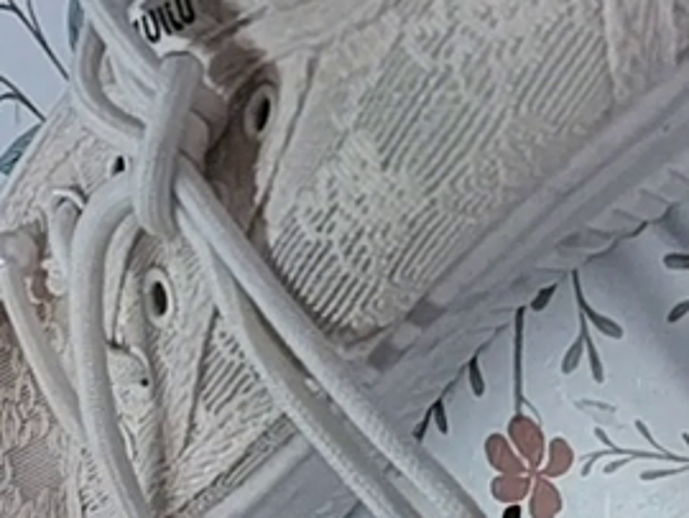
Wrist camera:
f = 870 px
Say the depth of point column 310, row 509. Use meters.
~0.145 m.
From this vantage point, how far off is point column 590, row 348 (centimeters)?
~14.1 cm.
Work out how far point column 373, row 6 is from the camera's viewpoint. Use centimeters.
~8.9 cm.
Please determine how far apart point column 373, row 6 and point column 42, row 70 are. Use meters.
~0.177 m.
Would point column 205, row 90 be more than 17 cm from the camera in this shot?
Nope.
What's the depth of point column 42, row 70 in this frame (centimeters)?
~23.9 cm.
